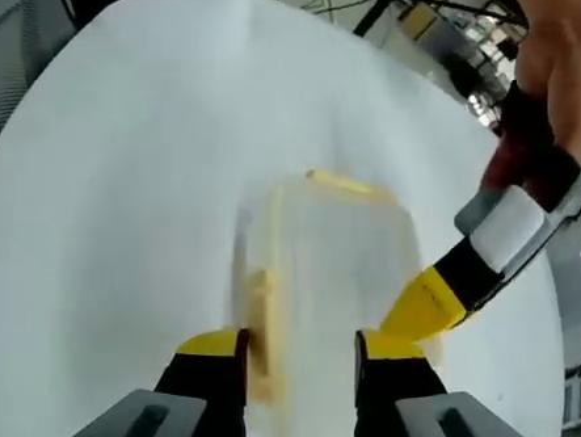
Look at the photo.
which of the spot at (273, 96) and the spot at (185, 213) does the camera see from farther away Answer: spot at (273, 96)
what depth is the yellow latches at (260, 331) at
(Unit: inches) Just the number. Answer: 4.6
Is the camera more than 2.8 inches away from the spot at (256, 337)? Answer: yes
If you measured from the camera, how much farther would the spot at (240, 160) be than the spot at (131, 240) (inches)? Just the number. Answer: 2.6
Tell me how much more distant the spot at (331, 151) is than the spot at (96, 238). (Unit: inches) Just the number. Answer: 5.2
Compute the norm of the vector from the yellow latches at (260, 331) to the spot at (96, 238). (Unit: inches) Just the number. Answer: 4.9
